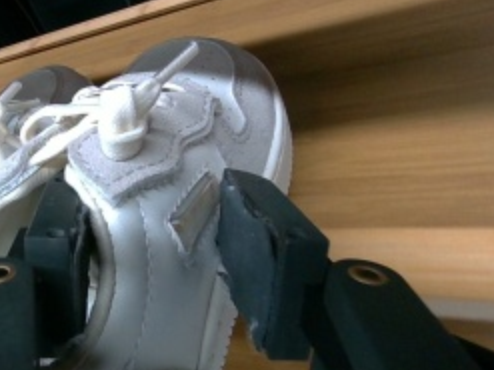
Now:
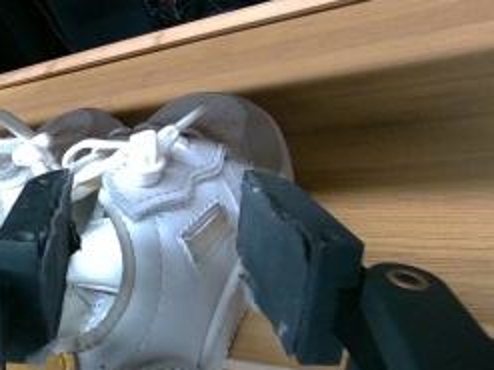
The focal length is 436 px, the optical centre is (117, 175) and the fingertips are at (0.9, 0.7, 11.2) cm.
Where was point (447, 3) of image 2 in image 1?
out of view
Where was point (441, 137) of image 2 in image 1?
[430, 70]
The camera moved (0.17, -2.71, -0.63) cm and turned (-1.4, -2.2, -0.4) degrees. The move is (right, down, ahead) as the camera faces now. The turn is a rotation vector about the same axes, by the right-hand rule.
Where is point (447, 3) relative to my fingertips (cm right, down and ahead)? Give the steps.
Match in image 1: out of view, so can't triangulate
Estimated depth ≈ 20.5 cm
Right of the camera ≈ 15.7 cm
Down from the camera ≈ -8.2 cm
Offset = (right, down, depth) - fingertips = (15.7, -8.2, 20.5) - (0.9, 0.7, 11.2) = (14.8, -8.9, 9.3) cm
Between the fingers? no
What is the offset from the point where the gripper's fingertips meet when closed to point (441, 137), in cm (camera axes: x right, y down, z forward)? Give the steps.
Match in image 1: (430, 70)
Lens distortion: small
Corrected for the turn = (430, 70) rotated by (1.4, 2.2, 0.4) degrees = (459, 58)
Disparity in y = 58 - 137 = -79 px
Pixels from centre = 58 - 175 = -117 px
Depth = (focal length × move down - pixels from centre × move ahead) / disparity = (436 × (-2.71) - (-117) × (-0.63)) / (-79) = (-1181.56 - 73.71) / (-79) = -1255.27 / (-79) = 15.9 cm
Right of the camera ≈ 12.0 cm
Down from the camera ≈ -1.4 cm
Offset = (right, down, depth) - fingertips = (12.0, -1.4, 15.9) - (0.9, 0.7, 11.2) = (11.1, -2.1, 4.7) cm
Between the fingers? no
